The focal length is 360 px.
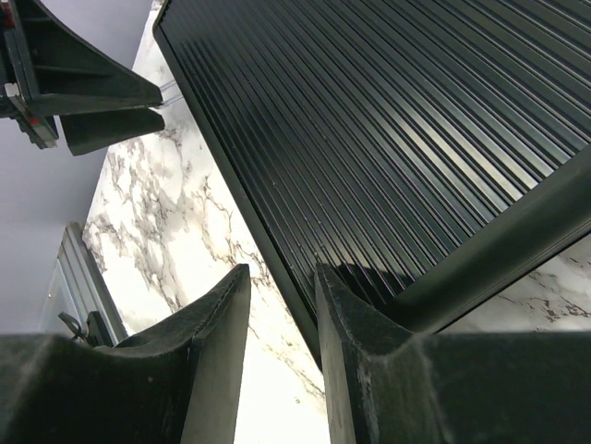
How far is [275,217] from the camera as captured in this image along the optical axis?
17.4 cm

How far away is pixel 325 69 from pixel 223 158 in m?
0.076

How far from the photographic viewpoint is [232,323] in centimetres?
9.5

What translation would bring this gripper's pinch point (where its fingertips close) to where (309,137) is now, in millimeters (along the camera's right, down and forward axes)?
(12, -59, 18)

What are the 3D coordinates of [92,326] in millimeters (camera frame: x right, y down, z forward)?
(-269, 134, 471)

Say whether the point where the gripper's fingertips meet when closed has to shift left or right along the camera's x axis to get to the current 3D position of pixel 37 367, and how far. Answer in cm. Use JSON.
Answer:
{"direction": "left", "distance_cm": 1.8}

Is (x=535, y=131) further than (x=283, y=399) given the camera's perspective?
No

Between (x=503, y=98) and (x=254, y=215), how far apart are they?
11.8 cm

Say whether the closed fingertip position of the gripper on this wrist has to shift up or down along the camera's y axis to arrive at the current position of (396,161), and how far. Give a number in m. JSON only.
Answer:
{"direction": "up", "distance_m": 0.043}

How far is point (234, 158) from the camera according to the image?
7.86 inches

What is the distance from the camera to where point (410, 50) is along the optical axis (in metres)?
0.141

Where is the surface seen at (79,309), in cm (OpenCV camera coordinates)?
(-32.3, 12.6, 53.1)

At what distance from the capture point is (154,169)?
0.403 metres

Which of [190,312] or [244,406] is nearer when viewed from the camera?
[190,312]

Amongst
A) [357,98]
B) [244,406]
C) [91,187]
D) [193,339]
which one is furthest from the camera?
[91,187]

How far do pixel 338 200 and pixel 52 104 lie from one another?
0.685 feet

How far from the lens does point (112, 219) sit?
0.475 meters

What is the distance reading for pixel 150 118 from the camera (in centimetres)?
31.6

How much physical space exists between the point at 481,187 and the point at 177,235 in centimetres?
30.2

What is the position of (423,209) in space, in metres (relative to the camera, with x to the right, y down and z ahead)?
(0.044, -0.005, 0.127)

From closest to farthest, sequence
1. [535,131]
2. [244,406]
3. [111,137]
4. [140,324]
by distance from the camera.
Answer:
[535,131]
[244,406]
[111,137]
[140,324]

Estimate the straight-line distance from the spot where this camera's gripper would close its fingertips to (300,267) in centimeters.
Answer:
1.4

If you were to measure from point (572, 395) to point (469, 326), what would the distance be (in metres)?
0.156

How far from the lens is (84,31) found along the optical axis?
463mm

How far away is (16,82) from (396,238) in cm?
25.8

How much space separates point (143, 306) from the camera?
397 mm
